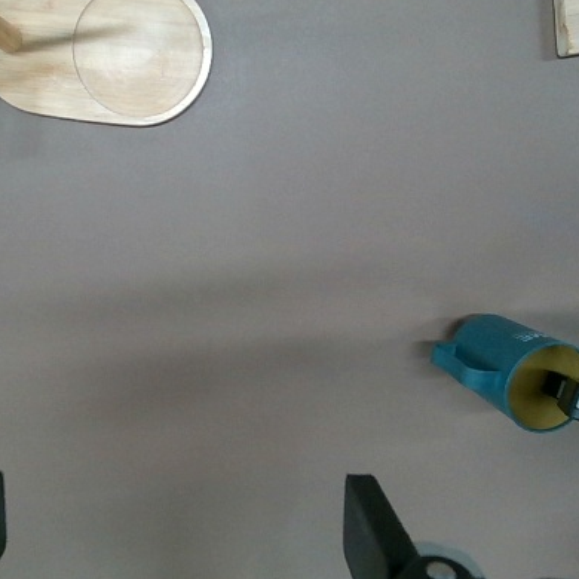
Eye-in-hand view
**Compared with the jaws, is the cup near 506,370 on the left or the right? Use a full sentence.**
To grasp the cup near 506,370, the jaws have to slide right.

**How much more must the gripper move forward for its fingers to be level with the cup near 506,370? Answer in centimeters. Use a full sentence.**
The approach-axis offset between the TCP and the cup near 506,370 is 29.6cm.

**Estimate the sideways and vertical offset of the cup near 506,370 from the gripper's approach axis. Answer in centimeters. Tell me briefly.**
Go 24.8cm right and 4.8cm down.

